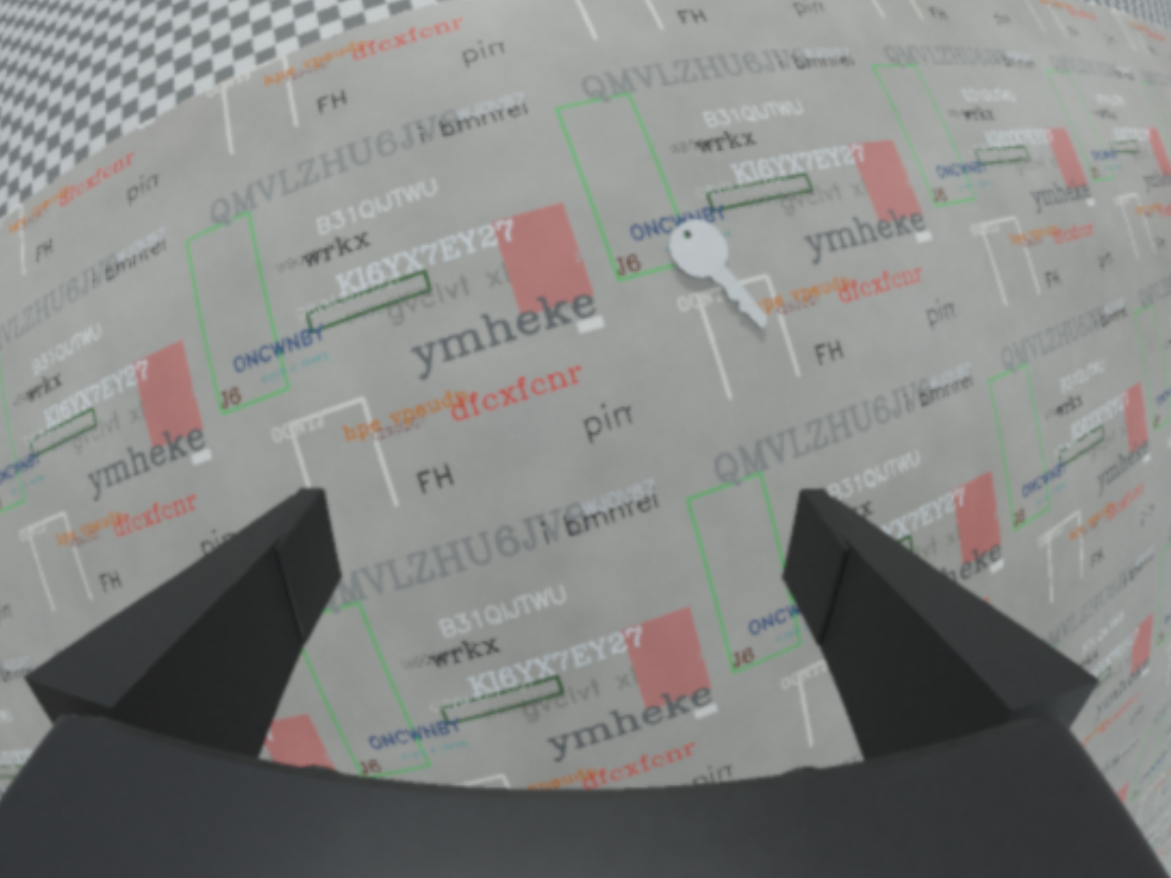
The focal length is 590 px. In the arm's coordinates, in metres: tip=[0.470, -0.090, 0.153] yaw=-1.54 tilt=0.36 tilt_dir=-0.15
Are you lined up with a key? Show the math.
Key: at (711, 263)
Spot straight below the gripper: (540, 474)
Gap right in the image: about 0.072 m
Gap up in the image: about 0.088 m
Image right, in the arm's axes = (cos(yaw), sin(yaw)) = (cos(-1.54), sin(-1.54)) = (0.031, -1.000)
Image up, in the arm's axes = (-sin(yaw), cos(yaw)) = (1.000, 0.031)
Move = gap right * image right + gap up * image up = 0.072 * (0.031, -1.000) + 0.088 * (1.000, 0.031) = (0.090, -0.069) m
New position = tip + move = (0.470, -0.090) + (0.090, -0.069) = (0.560, -0.159) m
Distance to move = sqrt(0.090^2 + (-0.069)^2) = 0.113 m
Lined up (within 0.02 m)? 0.113 >= 0.02, so no
